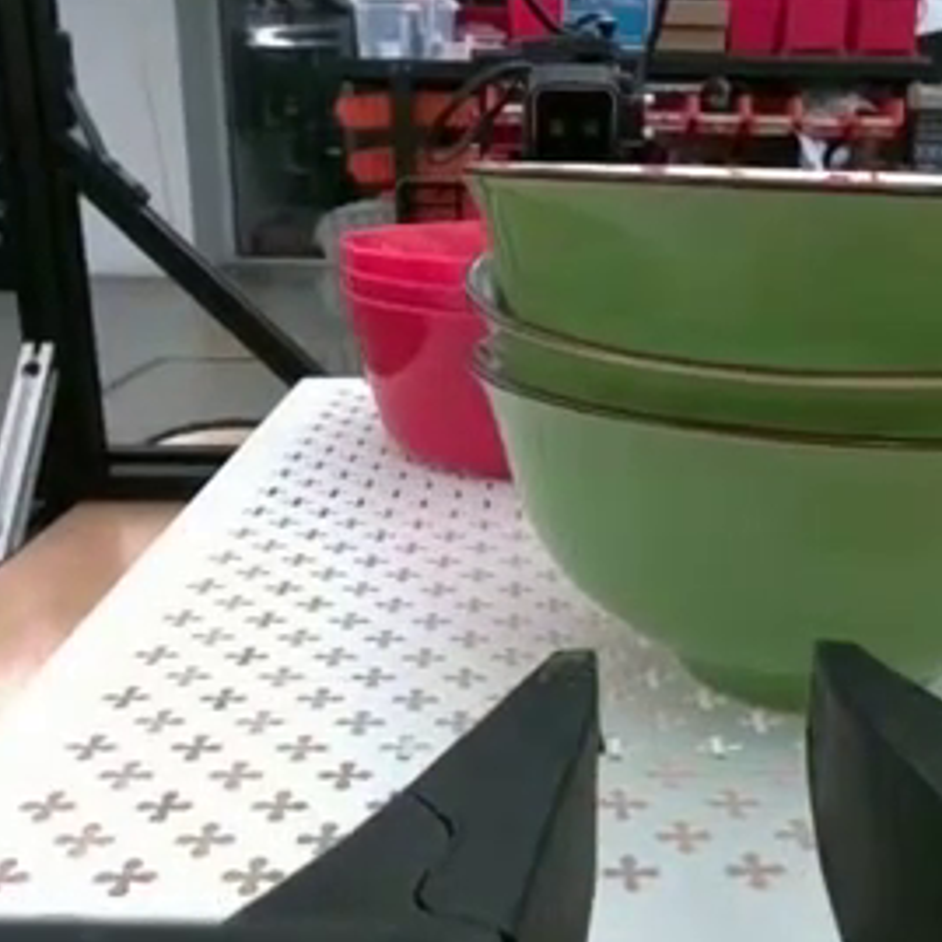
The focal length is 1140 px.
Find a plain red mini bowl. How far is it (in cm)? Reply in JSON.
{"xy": [418, 337], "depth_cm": 30.5}
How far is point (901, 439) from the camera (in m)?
0.164
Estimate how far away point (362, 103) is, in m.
2.880
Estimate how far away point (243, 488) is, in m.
0.300
